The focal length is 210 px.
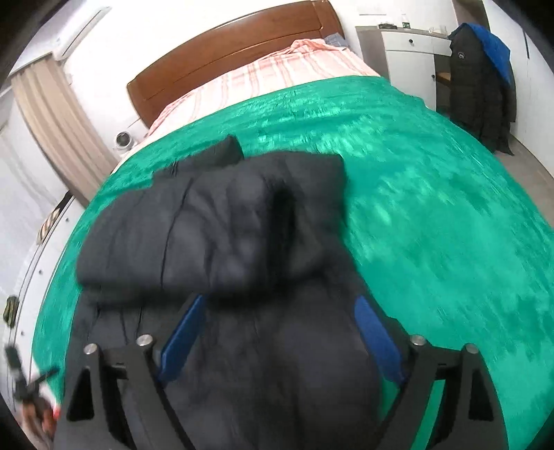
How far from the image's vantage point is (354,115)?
0.414 m

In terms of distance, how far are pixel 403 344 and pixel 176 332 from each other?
92mm

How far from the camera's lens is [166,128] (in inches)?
47.22

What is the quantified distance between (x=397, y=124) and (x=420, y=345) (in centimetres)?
42.0

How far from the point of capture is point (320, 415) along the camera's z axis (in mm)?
117

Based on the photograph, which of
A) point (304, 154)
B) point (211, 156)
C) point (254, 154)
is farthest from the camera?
point (254, 154)

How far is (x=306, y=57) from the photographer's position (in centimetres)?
109.6

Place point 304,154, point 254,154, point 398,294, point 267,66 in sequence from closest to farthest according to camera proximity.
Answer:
point 398,294 < point 304,154 < point 254,154 < point 267,66

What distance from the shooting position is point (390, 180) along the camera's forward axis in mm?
266

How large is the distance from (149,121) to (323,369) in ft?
7.745

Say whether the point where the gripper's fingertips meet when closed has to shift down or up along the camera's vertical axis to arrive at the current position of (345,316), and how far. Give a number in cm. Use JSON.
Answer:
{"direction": "down", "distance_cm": 3.0}

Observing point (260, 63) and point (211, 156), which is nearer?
point (211, 156)

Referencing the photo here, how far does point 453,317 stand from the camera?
0.459 ft

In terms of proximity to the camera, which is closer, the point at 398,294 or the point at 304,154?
the point at 398,294

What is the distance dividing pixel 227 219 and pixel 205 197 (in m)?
0.043

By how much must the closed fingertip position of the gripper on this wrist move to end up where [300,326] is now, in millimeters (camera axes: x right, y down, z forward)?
(18, 40, 40)

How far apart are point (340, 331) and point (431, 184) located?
0.233m

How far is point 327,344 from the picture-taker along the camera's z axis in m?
0.151

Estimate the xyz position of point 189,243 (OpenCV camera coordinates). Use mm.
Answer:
(-82, 7, 188)

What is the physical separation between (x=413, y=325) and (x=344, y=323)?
0.234ft

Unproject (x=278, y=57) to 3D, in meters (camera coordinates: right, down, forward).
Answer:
(0.006, -1.295, 1.156)

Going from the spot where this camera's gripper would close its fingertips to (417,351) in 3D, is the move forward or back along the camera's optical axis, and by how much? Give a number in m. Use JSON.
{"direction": "back", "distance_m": 0.069}

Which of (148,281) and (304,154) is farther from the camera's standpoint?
(304,154)

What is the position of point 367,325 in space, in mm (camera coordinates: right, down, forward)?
(44, 44, 92)

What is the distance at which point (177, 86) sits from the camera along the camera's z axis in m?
1.397

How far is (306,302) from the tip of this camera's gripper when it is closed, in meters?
0.063

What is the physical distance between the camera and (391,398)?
0.393 feet
